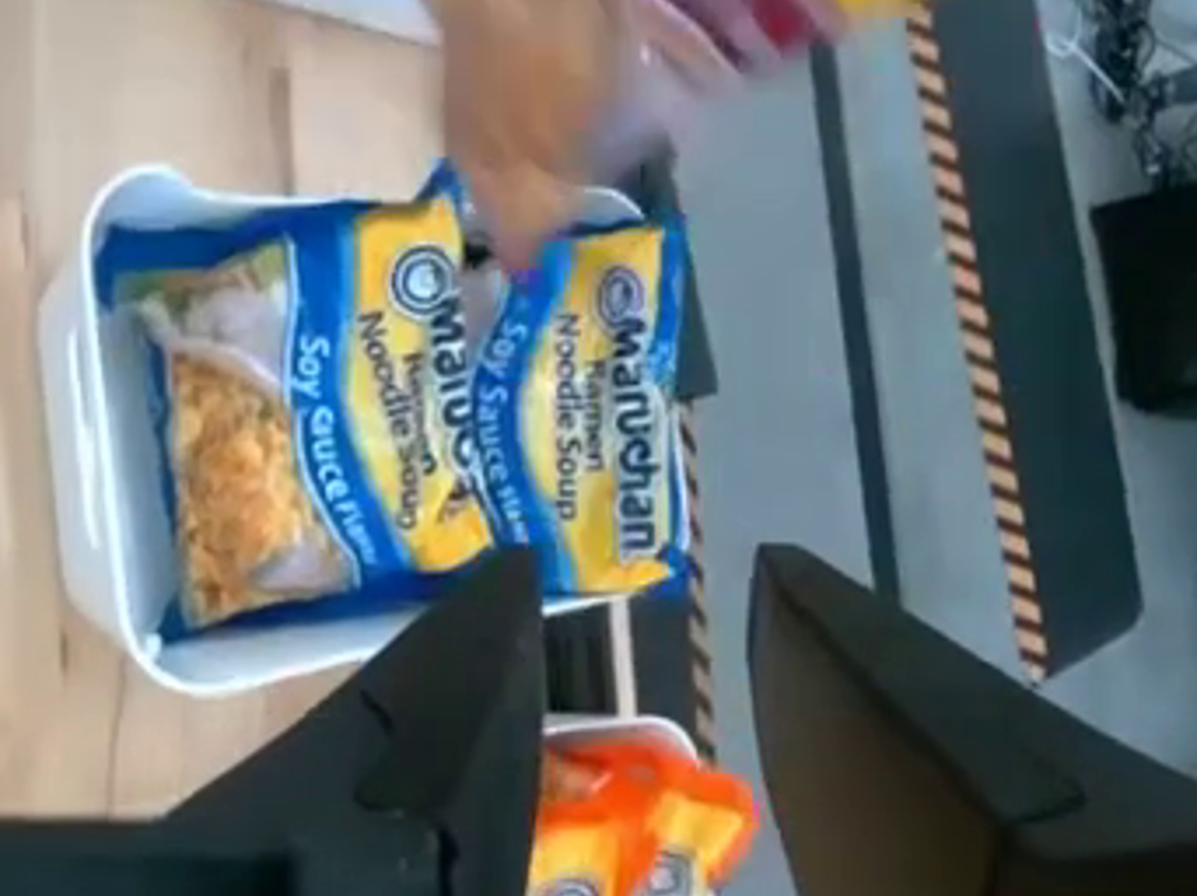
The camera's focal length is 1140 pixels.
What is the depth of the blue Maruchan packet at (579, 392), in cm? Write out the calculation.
Actual size ≈ 12.2 cm
Opposite edges: (577, 233), (582, 593)
Size in pixels = √((582 - 577)² + (593 - 233)²) = 360 px
Depth = focal length × actual size / size in pixels = 1140 × 12.2 / 360 = 38.6 cm
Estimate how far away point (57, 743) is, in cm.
34.4
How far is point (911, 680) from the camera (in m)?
0.07
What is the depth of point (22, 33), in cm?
35.6
